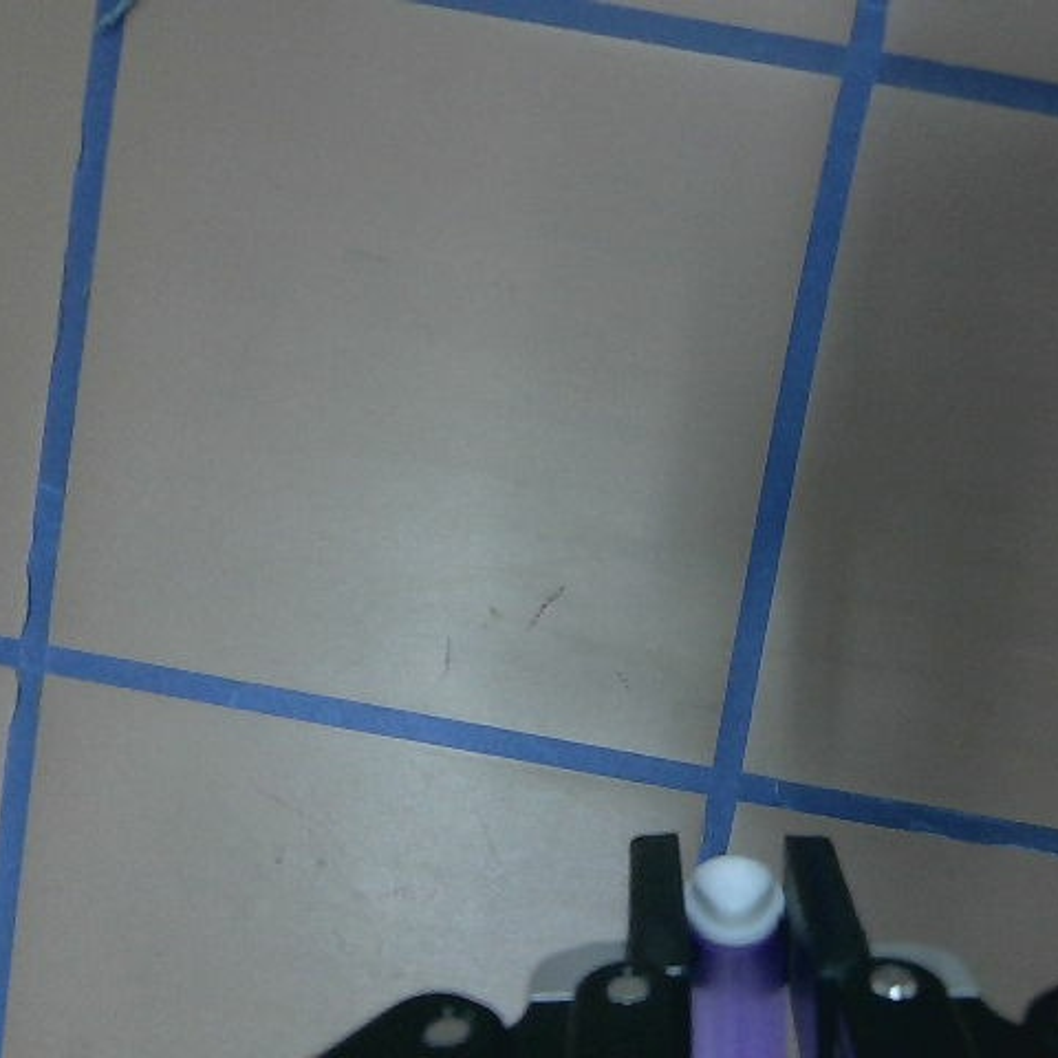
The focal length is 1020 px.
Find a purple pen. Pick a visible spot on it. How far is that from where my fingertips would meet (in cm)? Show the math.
Where the fingertips would meet: pixel (731, 899), depth ≈ 16.0 cm
Purple pen: pixel (730, 893), depth ≈ 13.8 cm
Forward = object depth − fingertip depth = 13.8 − 16.0 = -2.2 cm
Right of the fingertips ≈ -0.2 cm
Down from the fingertips ≈ -0.9 cm
Total distance = √(forward² + right² + down²) = √((-2.2)² + (-0.2)² + (-0.9)²) = 2.4 cm
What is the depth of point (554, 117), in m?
0.330
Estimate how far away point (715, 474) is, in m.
0.340
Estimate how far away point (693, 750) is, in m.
0.350
